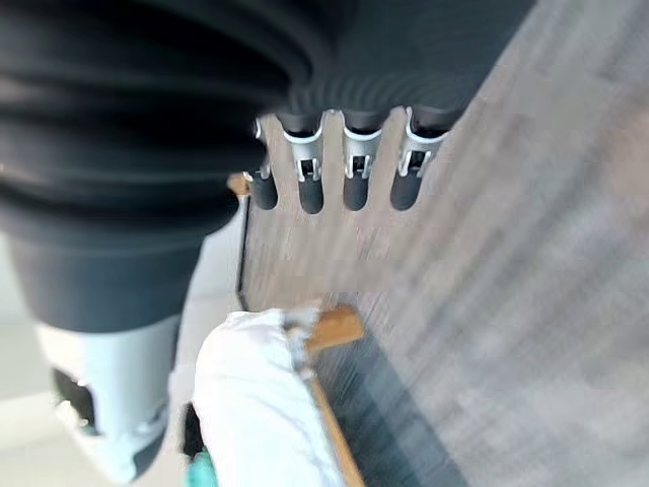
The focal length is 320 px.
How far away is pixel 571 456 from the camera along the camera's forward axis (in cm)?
62.4

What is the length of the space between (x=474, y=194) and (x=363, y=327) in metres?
0.597

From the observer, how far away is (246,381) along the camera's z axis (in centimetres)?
88.4

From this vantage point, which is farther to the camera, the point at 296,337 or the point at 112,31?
the point at 296,337

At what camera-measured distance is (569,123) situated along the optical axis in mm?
553

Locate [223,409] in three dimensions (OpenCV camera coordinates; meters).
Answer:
(-0.225, 0.395, 0.843)

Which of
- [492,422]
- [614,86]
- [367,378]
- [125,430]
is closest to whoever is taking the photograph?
[125,430]

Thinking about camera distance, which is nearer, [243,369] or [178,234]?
[178,234]

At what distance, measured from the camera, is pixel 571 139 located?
55.4 cm

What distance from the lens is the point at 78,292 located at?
0.064m

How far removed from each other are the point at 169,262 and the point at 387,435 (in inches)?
49.45

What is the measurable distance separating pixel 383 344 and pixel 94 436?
3.390 feet

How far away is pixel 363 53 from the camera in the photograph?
6.9cm

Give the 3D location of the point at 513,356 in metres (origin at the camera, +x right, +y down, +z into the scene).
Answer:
(0.443, 0.211, 0.696)

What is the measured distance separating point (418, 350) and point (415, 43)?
0.964 metres

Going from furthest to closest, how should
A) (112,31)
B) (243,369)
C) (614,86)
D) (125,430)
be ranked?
1. (243,369)
2. (614,86)
3. (125,430)
4. (112,31)

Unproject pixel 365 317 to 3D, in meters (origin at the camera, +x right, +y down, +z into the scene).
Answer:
(0.197, 0.203, 1.117)

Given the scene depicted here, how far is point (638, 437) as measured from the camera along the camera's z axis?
52.7 cm

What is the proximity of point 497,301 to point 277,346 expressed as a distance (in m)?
0.584

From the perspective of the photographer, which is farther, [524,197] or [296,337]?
[296,337]

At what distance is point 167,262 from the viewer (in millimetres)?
69

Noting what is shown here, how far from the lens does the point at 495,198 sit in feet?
2.225

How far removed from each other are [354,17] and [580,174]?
0.678 meters
